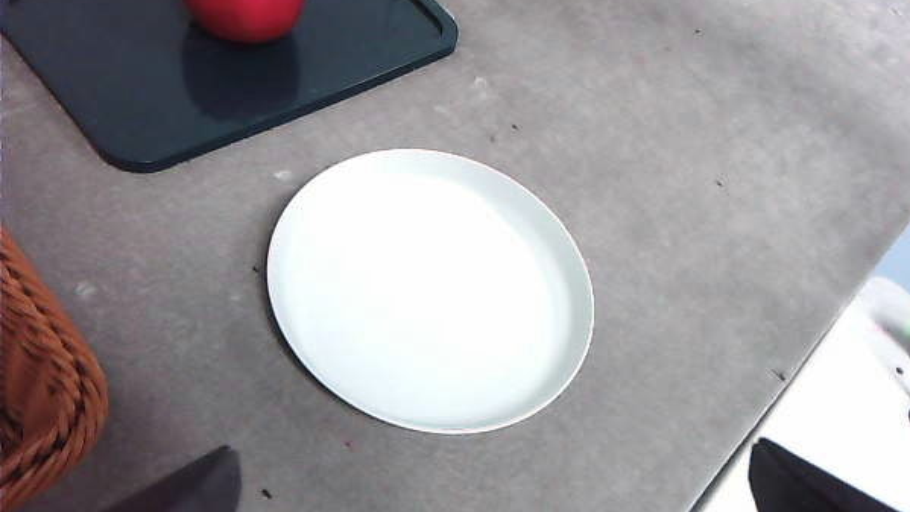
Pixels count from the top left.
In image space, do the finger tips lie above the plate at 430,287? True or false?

false

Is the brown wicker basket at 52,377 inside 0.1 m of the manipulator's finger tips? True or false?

false

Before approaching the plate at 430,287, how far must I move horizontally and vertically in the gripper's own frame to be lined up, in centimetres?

4.0 cm to the left / 6.6 cm down

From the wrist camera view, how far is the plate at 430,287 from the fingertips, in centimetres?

28.5 cm

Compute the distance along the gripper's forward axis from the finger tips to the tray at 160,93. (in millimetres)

324 mm

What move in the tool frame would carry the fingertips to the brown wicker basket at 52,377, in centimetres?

17.0 cm to the left / 5.0 cm down / 13.0 cm forward

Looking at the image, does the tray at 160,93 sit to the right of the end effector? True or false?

false

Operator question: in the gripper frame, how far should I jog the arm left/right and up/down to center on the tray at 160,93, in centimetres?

20.2 cm to the left / 3.9 cm up

